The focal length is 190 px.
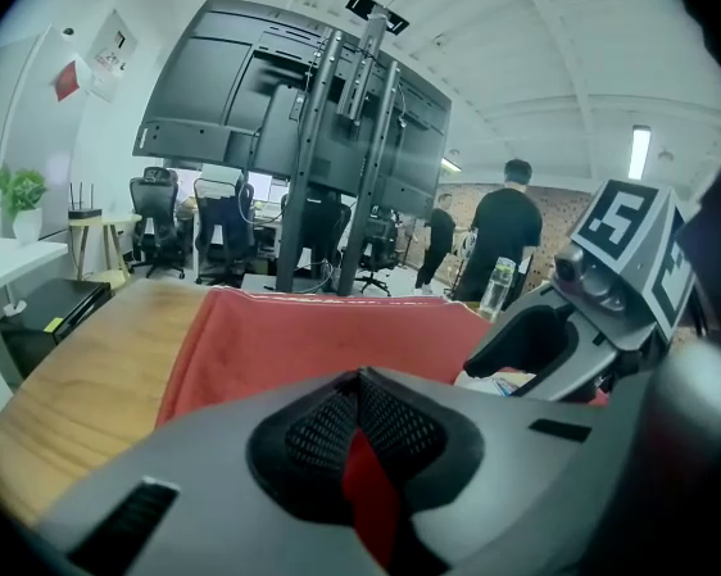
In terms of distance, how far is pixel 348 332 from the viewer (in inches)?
11.95

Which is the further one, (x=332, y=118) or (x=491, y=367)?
(x=332, y=118)

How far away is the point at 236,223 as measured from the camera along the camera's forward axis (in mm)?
1448

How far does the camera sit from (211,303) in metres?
0.25

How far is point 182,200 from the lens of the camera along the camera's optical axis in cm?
154.9

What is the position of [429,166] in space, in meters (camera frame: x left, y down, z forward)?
(-0.323, -0.562, 0.776)

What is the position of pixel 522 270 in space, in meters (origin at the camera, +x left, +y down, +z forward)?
(-2.659, -0.246, 2.652)

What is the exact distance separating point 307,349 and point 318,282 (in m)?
0.60

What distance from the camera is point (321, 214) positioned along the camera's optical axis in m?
1.33

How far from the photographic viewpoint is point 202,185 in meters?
1.13

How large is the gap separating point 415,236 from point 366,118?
4981 mm

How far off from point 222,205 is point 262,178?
1.16m

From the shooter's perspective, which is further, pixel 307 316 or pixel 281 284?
pixel 281 284

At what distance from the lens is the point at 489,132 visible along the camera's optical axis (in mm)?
2337

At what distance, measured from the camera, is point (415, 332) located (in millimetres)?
350

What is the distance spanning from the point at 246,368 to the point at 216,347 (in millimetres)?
45

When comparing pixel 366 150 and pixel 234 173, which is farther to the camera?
pixel 234 173

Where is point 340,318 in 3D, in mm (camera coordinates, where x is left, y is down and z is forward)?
(34, 54, 335)

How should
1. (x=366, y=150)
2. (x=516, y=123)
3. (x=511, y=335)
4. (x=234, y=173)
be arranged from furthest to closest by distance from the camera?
(x=516, y=123)
(x=234, y=173)
(x=366, y=150)
(x=511, y=335)

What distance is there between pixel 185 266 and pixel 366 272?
261.1cm

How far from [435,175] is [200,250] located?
190.1 cm

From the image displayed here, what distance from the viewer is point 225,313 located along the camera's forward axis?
241 mm

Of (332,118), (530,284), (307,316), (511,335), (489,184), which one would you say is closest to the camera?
(511,335)
